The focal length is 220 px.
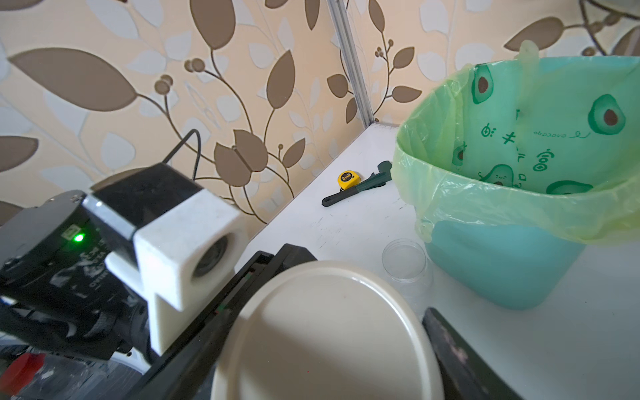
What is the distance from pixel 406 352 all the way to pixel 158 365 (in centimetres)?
10.1

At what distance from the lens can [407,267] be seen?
318 mm

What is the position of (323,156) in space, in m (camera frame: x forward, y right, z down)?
(0.828, -0.005, -0.135)

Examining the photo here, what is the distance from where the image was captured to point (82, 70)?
0.43m

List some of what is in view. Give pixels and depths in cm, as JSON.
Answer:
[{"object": "held jar", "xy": [330, 340], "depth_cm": 8.9}]

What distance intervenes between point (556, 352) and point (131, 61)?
0.85m

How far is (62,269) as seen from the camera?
0.13m

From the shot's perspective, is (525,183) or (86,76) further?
(86,76)

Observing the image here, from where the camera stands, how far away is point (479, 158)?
15.13 inches

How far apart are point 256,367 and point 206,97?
0.62m

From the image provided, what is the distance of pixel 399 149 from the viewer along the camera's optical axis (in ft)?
0.91

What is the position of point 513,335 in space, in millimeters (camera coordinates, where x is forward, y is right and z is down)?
(321, 269, 187)

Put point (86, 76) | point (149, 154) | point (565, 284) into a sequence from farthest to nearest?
point (149, 154), point (86, 76), point (565, 284)

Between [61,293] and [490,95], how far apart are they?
1.582ft

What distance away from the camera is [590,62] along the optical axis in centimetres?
24.6

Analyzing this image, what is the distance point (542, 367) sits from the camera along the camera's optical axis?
0.954ft

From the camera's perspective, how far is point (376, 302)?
90 millimetres

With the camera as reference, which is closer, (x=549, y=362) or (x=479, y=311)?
(x=549, y=362)
